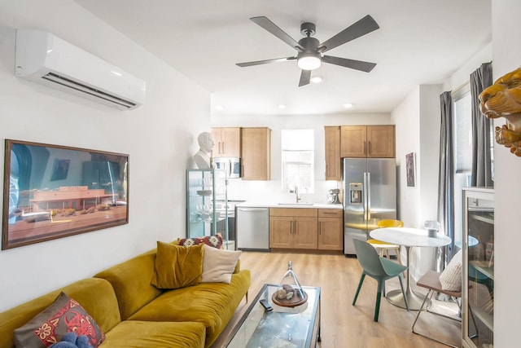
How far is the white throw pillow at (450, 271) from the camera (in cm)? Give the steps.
Edge pixels: (460, 249), (458, 291)
Real size ~ 37.2 cm
Size in pixels = sqrt((460 - 458)**2 + (291 - 249)**2) = 42 px
Focal length ~ 300 px
Distance = focal length * real size / size in pixels = 300 * 37.2 / 42 = 265.7 cm
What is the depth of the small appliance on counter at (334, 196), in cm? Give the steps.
Edge pixels: (334, 188), (334, 204)
Real size ~ 29.9 cm
Size in pixels = 204 - 188 = 16 px
Distance = focal length * real size / size in pixels = 300 * 29.9 / 16 = 560.6 cm
